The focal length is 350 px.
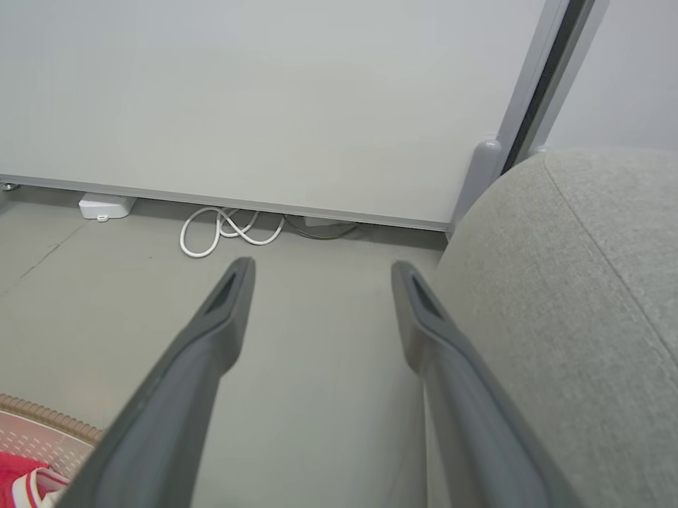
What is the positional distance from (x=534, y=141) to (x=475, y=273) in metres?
0.383

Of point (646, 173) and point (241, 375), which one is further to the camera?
point (241, 375)

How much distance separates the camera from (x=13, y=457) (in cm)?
30.7

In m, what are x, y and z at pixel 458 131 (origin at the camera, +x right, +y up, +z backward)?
(0.183, 0.190, -0.539)

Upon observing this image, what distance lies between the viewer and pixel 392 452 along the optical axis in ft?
1.368

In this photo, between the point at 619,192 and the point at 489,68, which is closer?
the point at 619,192

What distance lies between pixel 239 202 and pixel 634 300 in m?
0.611

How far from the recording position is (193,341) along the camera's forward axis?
0.247 feet

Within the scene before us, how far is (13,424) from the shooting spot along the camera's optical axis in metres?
0.273

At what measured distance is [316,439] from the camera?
420mm

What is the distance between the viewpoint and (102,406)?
41.8cm

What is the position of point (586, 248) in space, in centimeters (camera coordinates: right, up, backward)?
(13.5, 0.3, -19.0)

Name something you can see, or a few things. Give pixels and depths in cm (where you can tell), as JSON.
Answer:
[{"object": "seat", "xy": [619, 282], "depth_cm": 16.6}, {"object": "white panel", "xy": [229, 92], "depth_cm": 52.6}, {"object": "looped white cable", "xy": [224, 229]}]

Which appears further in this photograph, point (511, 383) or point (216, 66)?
point (216, 66)

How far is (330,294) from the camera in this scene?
60.1cm

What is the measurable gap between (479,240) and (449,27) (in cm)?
33.2

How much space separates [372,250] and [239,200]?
0.279 metres

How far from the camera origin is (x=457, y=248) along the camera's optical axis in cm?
33.6
